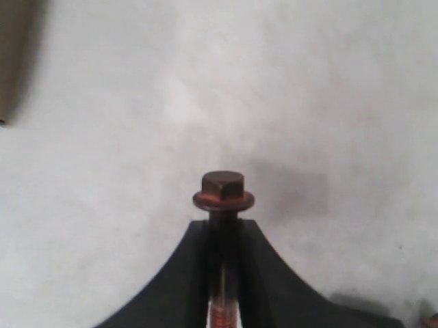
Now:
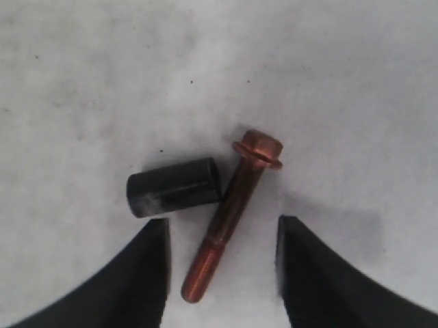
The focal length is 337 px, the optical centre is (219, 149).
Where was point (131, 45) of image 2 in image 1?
[349, 179]
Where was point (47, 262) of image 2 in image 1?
out of view
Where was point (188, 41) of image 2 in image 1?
[397, 195]
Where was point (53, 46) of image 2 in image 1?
[285, 154]
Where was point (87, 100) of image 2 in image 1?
[296, 207]
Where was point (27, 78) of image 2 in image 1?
[252, 169]
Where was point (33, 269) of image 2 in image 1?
out of view
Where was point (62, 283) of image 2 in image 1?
out of view
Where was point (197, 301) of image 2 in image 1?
out of view
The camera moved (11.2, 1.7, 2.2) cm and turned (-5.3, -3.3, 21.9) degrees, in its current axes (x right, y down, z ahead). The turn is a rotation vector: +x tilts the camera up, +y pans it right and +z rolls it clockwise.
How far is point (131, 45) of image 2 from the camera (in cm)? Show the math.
In image 1: (349, 179)
Lens distortion: small
Corrected for the turn = (349, 179) rotated by (5.3, 3.3, -21.9) degrees = (368, 93)
Parallax in x = 368 − 131 = 237 px
Pixels from centre = 368 − 219 = 149 px
Depth = (focal length × move right − pixels from centre × move ahead) ÷ parallax = (337 × 11.2 − 149 × 2.2) ÷ 237 = (3774.4 − 327.8) ÷ 237 = 3446.6 ÷ 237 = 14.5 cm
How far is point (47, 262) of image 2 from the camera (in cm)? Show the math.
In image 1: out of view, so can't triangulate
Estimated depth ≈ 15.4 cm
